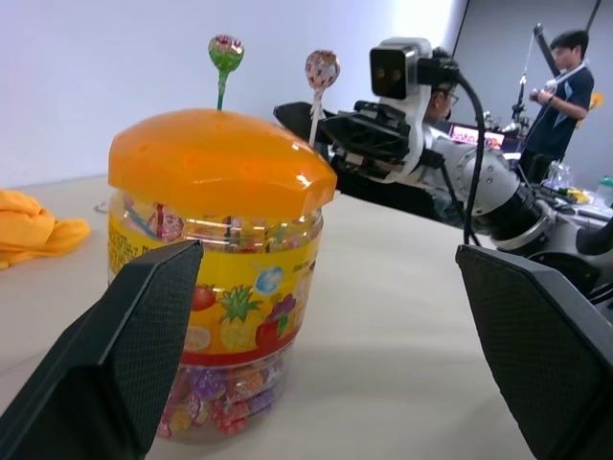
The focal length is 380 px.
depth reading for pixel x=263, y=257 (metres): 0.203
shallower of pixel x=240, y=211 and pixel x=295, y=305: pixel x=240, y=211
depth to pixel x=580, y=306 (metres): 0.066
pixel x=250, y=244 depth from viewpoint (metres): 0.198
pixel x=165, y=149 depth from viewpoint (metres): 0.188
